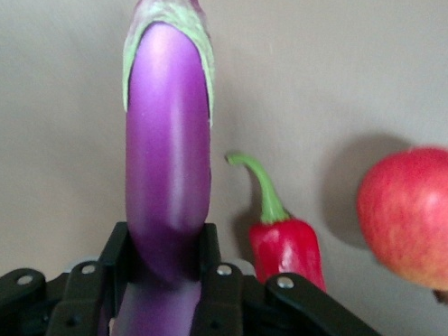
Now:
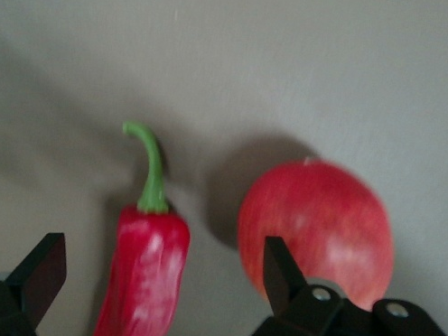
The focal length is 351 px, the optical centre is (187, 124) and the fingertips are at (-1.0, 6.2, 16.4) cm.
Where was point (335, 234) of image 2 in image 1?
out of view
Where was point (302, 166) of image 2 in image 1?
[409, 152]
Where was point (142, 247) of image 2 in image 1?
[278, 250]
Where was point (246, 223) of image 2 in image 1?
[369, 208]
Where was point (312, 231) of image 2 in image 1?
[438, 200]
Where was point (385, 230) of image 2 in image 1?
out of view
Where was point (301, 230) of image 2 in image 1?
[427, 201]
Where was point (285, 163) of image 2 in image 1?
[392, 153]
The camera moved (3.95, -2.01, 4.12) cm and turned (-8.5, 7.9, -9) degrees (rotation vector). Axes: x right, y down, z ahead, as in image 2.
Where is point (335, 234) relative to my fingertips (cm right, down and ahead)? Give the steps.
Same point in image 1: out of view, so can't triangulate
Depth ≈ 15.1 cm
Right of the camera = (x − centre x) × depth ÷ focal length = (335 − 187) × 15.1 ÷ 351 = 6.4 cm
Down from the camera = (y − centre y) × depth ÷ focal length = (234 − 124) × 15.1 ÷ 351 = 4.7 cm
Offset = (right, down, depth) − fingertips = (6.4, 4.7, 15.1) − (-1.0, 6.2, 16.4) = (7.4, -1.5, -1.3) cm
If I closed now, would that point be between the fingertips? no
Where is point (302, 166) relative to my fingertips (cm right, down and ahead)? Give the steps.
Same point in image 1: (409, 152)
Lens distortion: small
With the camera's turn undone = (409, 152) rotated by (8.5, -7.9, 9) degrees = (343, 128)
Disparity in x = 343 − 302 = 41 px
Pixels from centre = 343 − 187 = 156 px
Depth = (focal length × move right − pixels from centre × move ahead) ÷ disparity = (351 × 3.95 − 156 × 4.12) ÷ 41 = (1386.45 − 642.72) ÷ 41 = 743.73 ÷ 41 = 18.1 cm
Right of the camera = (x − centre x) × depth ÷ focal length = (302 − 187) × 18.1 ÷ 351 = 5.9 cm
Down from the camera = (y − centre y) × depth ÷ focal length = (166 − 124) × 18.1 ÷ 351 = 2.2 cm
Offset = (right, down, depth) − fingertips = (5.9, 2.2, 18.1) − (-1.0, 6.2, 16.4) = (6.9, -4.0, 1.7) cm
If I closed now, would that point be between the fingertips? no
